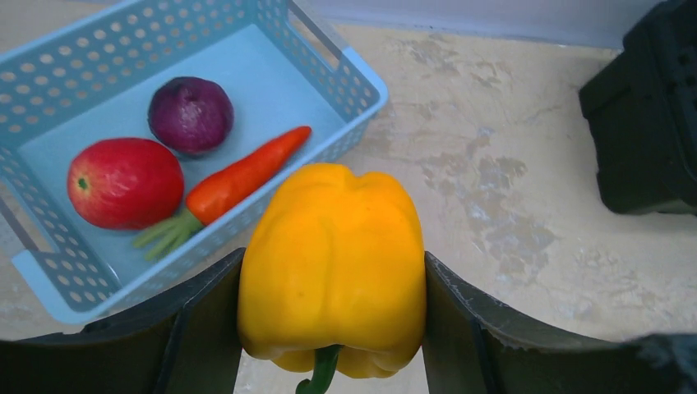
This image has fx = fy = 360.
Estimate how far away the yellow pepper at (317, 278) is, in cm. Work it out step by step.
True size ≈ 6.1 cm
Opposite edges: (240, 278), (425, 278)
Apparent size = 425 - 240 = 185 px
Depth = focal length · true size / apparent size = 360 · 6.1 / 185 = 11.9 cm
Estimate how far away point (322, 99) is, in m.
0.391
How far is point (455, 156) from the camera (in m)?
0.401
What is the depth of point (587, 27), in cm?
47.1
